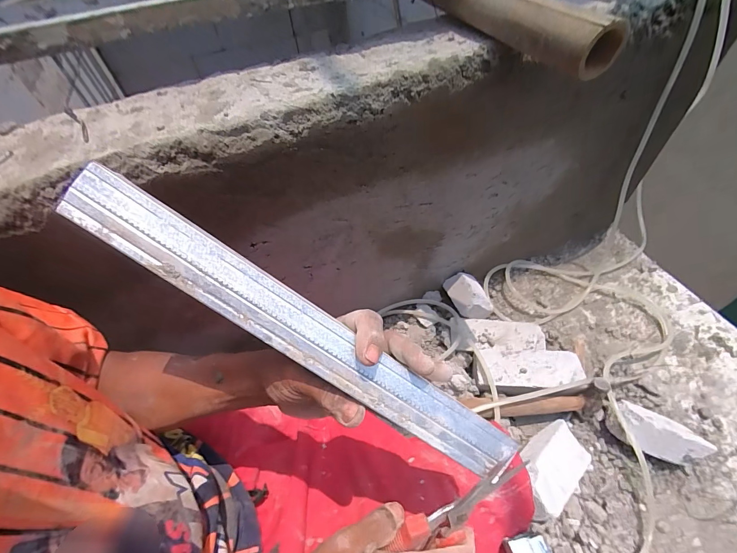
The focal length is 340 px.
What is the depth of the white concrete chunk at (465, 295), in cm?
77.7
